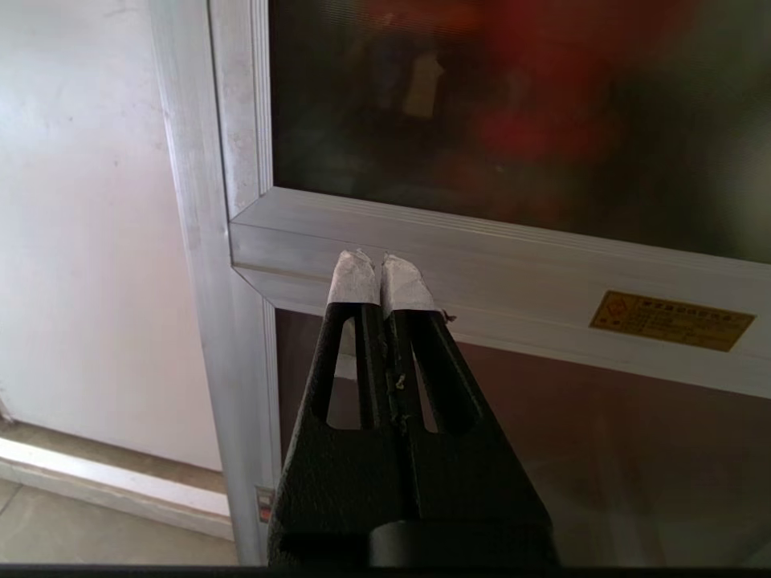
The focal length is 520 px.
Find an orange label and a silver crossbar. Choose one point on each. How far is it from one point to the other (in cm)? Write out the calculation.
Orange label: at (672, 319), depth ≈ 32.6 cm
Silver crossbar: at (539, 273), depth ≈ 33.1 cm
Offset in the image plane ≈ 8.8 cm
Depth offset = 33.1 − 32.6 = 0.5 cm
Straight-line distance = √(offset in the image plane² + depth offset²) = √(8.8² + 0.5²) = 8.8 cm
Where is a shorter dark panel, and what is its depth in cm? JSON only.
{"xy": [580, 458], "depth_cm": 43.2}
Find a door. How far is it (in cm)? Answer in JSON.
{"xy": [539, 105], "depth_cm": 27.3}
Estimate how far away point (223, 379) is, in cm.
48.1
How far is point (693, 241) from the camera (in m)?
0.29
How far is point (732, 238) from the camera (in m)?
0.29
